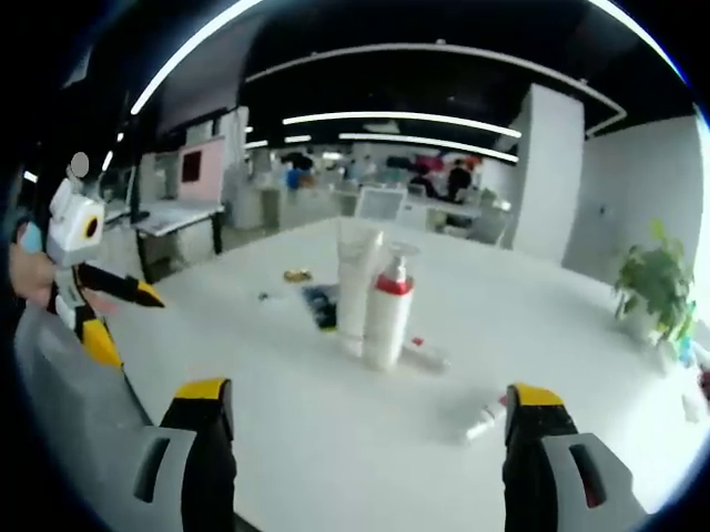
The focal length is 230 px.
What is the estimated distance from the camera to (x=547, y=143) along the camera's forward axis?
176.6 centimetres

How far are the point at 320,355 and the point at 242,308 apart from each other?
192mm

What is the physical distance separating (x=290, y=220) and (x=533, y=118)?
11.061 feet

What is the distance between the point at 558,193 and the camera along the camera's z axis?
1938 millimetres

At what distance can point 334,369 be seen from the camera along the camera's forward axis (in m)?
0.29

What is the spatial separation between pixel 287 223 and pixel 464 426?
3230mm

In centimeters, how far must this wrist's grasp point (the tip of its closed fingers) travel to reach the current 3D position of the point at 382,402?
15.4

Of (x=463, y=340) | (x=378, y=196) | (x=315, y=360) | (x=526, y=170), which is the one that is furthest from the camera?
(x=526, y=170)

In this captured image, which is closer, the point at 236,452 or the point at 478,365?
the point at 236,452

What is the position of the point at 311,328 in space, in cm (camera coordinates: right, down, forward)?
(-9.5, 8.3, 36.9)

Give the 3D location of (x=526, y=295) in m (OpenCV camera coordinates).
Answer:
(0.438, 0.050, 0.555)

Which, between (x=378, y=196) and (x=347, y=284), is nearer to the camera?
(x=347, y=284)

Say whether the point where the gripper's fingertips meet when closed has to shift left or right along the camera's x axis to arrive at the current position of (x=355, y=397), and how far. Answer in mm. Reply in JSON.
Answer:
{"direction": "left", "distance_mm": 28}

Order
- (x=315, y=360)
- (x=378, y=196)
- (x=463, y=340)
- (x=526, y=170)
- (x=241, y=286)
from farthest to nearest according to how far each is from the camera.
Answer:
(x=526, y=170), (x=378, y=196), (x=241, y=286), (x=463, y=340), (x=315, y=360)

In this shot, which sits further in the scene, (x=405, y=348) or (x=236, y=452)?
(x=405, y=348)

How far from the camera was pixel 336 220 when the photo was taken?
1177mm

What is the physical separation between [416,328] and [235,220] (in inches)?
156.48

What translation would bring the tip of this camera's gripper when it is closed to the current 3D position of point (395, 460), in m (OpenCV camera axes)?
(0.014, 0.126, 0.053)

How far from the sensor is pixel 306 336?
0.35m

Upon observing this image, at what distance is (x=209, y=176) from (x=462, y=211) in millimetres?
2459

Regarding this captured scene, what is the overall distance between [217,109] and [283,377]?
0.68 meters

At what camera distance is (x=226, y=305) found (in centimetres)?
39.2

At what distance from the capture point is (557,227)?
6.837 ft

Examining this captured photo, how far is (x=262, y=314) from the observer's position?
0.39m

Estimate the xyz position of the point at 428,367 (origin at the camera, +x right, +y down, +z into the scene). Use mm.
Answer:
(83, 127, 309)

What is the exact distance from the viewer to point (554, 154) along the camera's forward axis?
1782 mm

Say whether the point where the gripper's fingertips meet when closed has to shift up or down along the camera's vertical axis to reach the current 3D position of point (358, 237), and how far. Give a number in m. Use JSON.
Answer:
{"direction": "up", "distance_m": 0.100}
